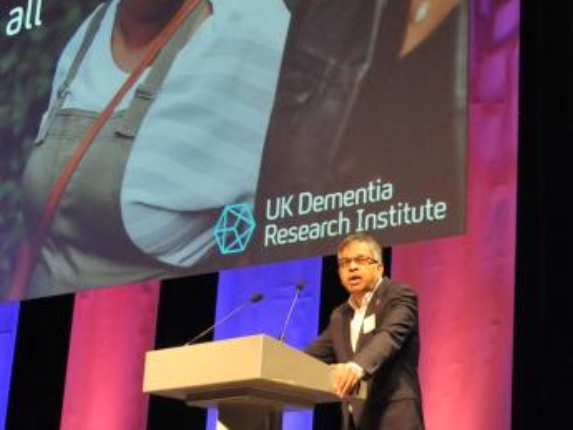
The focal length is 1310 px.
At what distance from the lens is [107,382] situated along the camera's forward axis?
23.1 feet

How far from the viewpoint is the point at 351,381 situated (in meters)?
3.30

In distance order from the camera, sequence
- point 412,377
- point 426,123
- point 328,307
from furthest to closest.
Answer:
1. point 328,307
2. point 426,123
3. point 412,377

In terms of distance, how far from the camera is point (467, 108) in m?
4.80

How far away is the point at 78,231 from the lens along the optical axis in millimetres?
5788

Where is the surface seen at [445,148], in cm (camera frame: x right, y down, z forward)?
(59, -24, 481)

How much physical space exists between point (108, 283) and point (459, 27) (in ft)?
6.05

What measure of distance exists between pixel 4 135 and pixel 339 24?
6.26 ft

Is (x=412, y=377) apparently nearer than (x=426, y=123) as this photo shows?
Yes

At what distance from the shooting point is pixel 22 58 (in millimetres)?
6414

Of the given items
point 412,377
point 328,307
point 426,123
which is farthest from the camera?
point 328,307

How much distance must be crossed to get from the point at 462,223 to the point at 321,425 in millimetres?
1427

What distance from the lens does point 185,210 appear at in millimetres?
5430

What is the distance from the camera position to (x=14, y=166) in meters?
6.21

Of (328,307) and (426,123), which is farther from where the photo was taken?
(328,307)

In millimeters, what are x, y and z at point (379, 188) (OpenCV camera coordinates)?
(351, -100, 4925)

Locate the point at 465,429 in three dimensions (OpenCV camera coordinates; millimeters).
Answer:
(750, 893, 5503)

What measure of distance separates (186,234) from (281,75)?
76 centimetres

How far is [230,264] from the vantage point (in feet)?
17.0

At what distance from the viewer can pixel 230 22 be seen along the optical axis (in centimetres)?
565

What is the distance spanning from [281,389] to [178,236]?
2.27m

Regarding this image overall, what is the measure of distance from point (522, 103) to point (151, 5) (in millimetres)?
1798

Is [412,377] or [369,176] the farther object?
[369,176]
